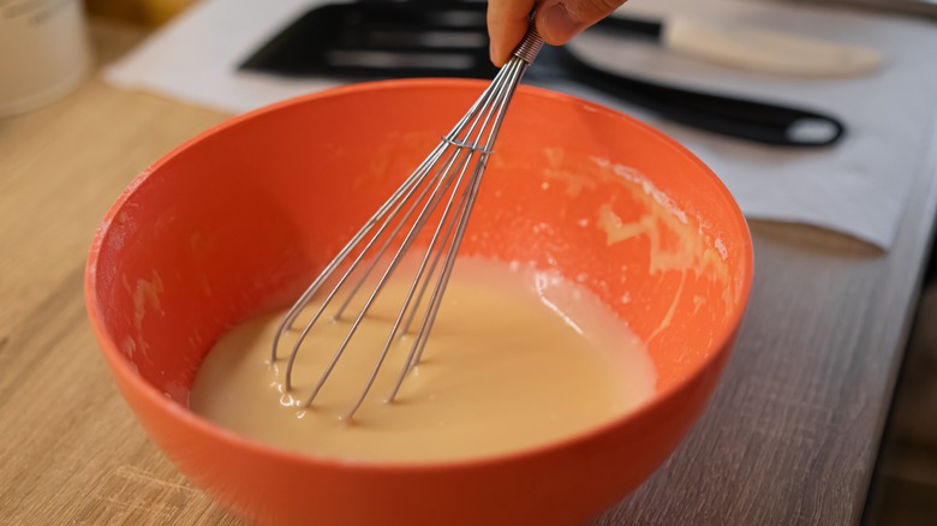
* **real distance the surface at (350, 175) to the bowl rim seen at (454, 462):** 23.4 cm
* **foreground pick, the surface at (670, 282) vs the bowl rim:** the bowl rim
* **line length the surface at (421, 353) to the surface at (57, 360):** 15.9 cm
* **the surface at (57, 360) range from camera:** 64.0 cm
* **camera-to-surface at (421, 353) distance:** 61.4 cm
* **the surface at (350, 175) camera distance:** 66.8 cm
